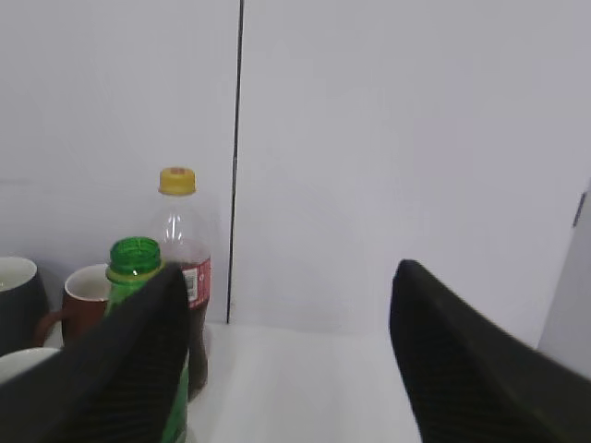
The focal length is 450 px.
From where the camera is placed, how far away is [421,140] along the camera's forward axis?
1.667 ft

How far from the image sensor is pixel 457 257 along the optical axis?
0.56m

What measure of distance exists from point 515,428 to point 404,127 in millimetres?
466

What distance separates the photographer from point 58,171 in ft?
1.73

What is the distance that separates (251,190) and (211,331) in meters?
0.19

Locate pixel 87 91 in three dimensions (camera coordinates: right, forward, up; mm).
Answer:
(-228, 496, 123)

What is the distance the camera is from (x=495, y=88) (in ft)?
1.61

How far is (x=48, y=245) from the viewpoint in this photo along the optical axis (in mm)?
558

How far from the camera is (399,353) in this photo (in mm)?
114

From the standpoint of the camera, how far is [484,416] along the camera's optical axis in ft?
0.23

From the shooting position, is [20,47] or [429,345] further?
[20,47]

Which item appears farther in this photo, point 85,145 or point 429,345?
point 85,145

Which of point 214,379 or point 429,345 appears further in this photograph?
point 214,379

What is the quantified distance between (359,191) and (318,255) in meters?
0.10

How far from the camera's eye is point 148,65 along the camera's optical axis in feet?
1.59

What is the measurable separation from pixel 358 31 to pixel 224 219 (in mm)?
256

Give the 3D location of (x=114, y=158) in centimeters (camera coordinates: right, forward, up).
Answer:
(-20.9, 51.9, 5.3)
